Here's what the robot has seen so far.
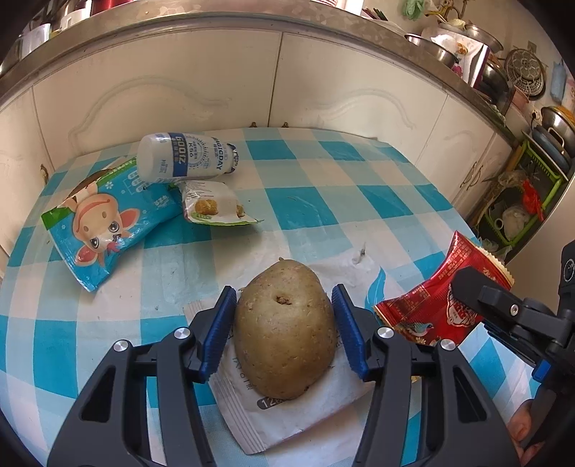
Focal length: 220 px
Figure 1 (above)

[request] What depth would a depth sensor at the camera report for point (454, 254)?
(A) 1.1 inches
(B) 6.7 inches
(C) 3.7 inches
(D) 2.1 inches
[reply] C
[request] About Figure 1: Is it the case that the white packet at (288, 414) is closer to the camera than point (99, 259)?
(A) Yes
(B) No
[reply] A
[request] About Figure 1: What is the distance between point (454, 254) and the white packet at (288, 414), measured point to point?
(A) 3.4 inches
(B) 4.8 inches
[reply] B
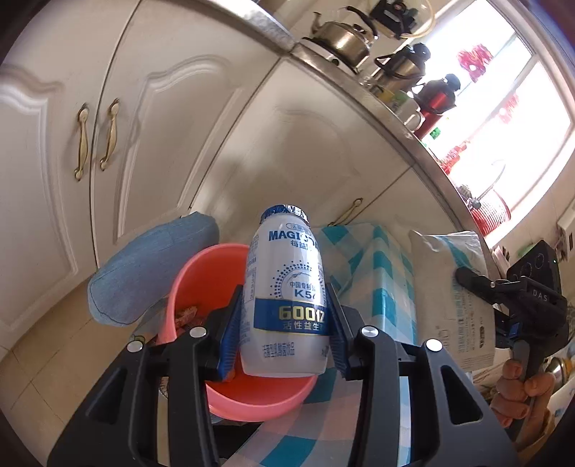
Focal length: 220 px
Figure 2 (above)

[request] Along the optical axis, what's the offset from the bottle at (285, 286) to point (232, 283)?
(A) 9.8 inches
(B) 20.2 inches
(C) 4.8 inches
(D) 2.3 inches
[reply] A
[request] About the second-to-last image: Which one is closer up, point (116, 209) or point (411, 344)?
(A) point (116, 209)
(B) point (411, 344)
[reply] B
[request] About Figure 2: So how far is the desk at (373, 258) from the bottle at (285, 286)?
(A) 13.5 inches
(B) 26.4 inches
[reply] A
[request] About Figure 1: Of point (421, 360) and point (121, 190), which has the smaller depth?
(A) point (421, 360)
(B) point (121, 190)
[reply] A
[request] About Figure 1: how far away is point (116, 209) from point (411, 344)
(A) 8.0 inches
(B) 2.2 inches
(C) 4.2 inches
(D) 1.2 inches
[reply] A
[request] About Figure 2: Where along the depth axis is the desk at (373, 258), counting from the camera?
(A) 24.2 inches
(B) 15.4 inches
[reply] B
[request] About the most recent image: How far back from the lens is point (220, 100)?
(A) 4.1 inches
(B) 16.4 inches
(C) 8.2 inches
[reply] B
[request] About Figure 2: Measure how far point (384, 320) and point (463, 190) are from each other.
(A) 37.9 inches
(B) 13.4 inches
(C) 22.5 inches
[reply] A
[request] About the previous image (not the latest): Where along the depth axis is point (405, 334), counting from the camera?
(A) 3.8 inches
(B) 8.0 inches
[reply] A
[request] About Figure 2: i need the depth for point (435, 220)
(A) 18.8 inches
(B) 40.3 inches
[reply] A
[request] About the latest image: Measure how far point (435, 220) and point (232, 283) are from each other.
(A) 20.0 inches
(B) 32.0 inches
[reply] A
